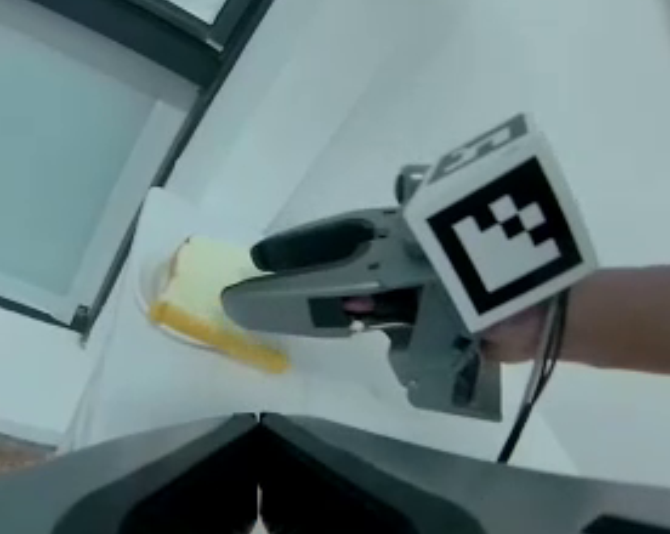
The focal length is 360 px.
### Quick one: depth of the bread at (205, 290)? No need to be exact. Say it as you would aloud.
Two hundred eighty millimetres.

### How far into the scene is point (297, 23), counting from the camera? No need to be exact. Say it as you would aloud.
Three hundred ninety-five millimetres.

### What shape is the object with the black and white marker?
It is shaped like a cube.

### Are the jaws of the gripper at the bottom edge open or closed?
Closed

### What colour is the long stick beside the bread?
Yellow

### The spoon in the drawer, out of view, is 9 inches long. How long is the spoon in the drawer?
9 inches

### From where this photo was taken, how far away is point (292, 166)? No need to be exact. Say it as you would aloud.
Four hundred sixty-five millimetres.

